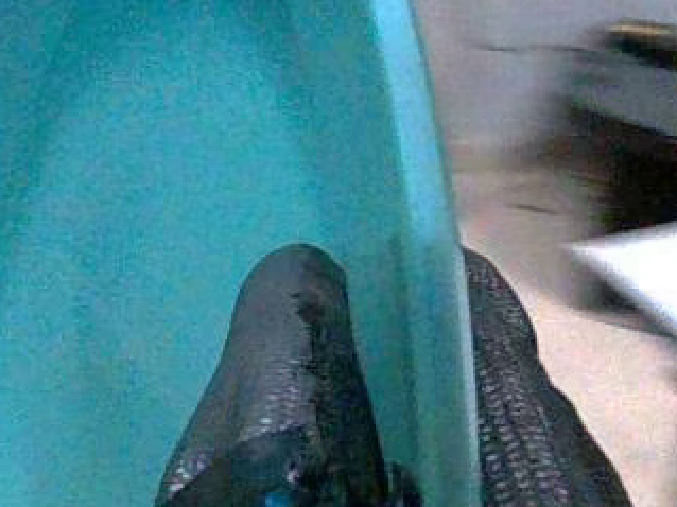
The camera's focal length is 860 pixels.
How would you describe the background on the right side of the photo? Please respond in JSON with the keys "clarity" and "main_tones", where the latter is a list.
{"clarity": "blurred", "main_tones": ["beige", "grey", "black", "white"]}
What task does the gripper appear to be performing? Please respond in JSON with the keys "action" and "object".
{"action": "gripping by the rim", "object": "teal dish-like item"}
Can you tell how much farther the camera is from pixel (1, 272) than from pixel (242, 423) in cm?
Close to 11.7 cm.
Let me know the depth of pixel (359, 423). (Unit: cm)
Approximately 6.9 cm.
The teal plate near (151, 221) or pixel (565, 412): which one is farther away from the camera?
My answer is the teal plate near (151, 221).
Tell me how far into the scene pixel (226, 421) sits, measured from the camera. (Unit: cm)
Somewhere near 6.7 cm.
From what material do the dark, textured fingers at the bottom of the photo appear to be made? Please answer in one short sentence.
The fingers appear to be made of a rubber-like material.
